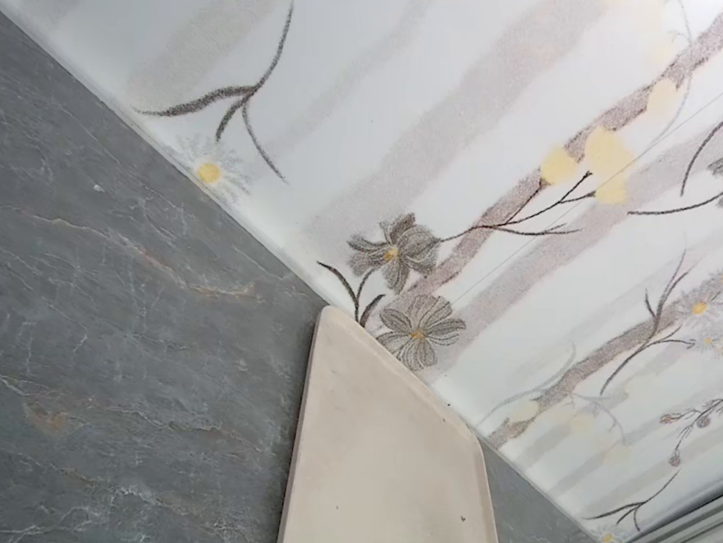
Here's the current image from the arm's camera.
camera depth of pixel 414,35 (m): 0.51
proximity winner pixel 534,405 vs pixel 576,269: pixel 576,269
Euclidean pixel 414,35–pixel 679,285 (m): 0.43
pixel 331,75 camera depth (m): 0.53
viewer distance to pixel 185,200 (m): 0.51
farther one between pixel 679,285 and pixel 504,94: pixel 679,285
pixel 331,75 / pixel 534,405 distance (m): 0.48
